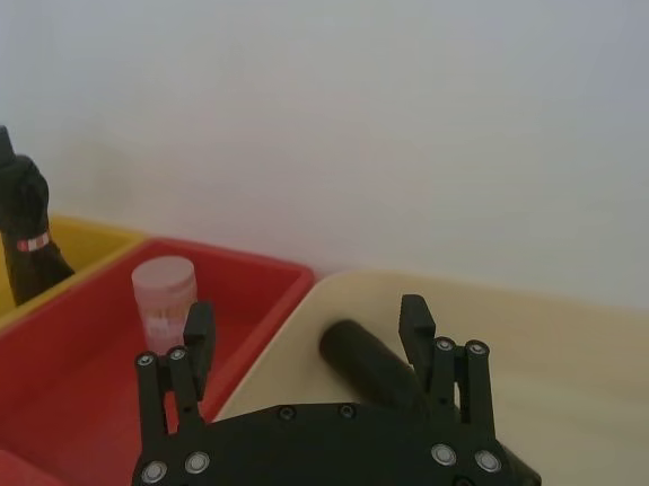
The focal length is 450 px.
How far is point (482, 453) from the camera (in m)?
0.100
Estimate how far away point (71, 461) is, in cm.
28.9
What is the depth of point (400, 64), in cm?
30.5
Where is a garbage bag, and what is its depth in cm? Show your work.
Pixel: (361, 353)
Edge pixels: (354, 391), (391, 350)
Size in pixels = sqrt((391 - 354)**2 + (391 - 350)**2) = 55 px
Real size ~ 3.9 cm
Distance from the camera = focal length * real size / size in pixels = 450 * 3.9 / 55 = 31.9 cm
